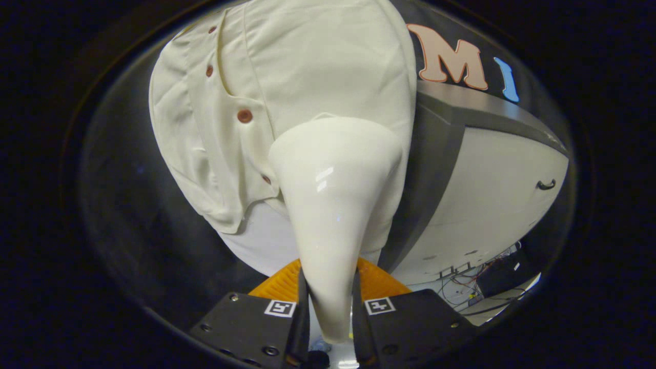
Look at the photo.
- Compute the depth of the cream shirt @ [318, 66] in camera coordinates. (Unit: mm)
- Estimated at 94 mm.
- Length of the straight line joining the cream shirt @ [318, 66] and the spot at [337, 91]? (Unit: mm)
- That's roughly 31 mm.
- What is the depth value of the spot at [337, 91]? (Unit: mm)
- Its depth is about 107 mm.
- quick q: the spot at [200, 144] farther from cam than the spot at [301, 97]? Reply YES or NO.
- YES
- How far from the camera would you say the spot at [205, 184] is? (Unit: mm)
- I'd say 168 mm.
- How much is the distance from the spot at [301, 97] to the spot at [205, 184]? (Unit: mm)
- Close to 170 mm.
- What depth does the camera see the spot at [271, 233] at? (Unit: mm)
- The depth is 214 mm.
